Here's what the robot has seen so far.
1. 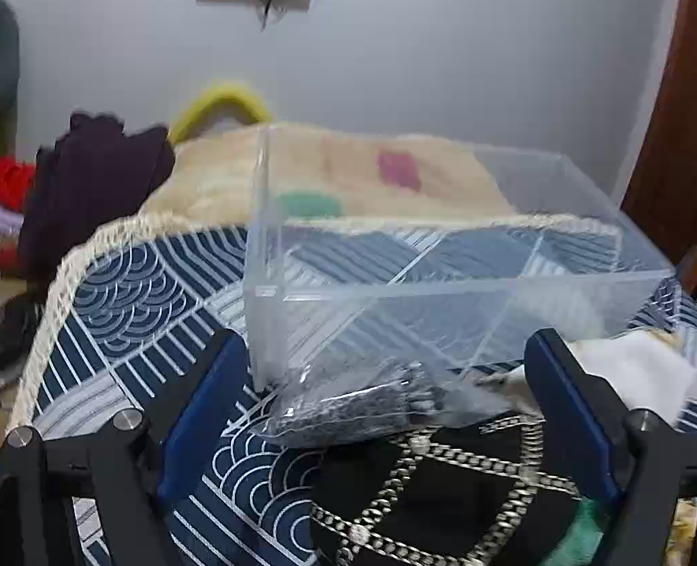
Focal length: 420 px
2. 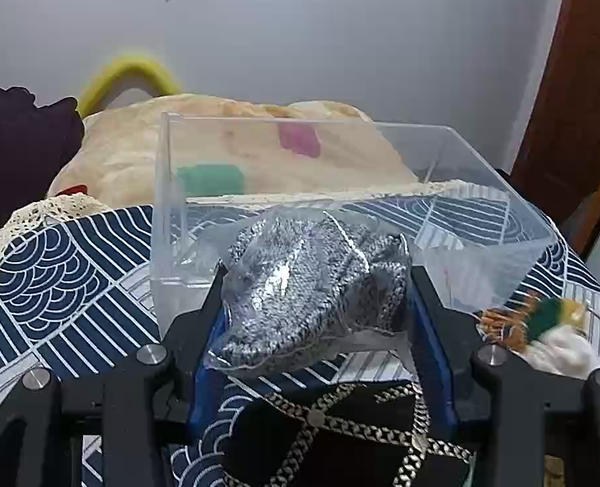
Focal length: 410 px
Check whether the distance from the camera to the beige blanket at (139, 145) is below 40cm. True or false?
false
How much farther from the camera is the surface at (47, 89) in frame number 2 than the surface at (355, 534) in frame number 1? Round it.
112cm
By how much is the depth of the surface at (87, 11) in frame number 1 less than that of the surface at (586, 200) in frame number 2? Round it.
64cm
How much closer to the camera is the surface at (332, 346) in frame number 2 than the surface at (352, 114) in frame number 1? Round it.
145cm
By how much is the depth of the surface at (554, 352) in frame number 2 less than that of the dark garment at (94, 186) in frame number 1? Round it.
42cm
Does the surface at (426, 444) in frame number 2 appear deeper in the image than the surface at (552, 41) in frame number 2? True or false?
false
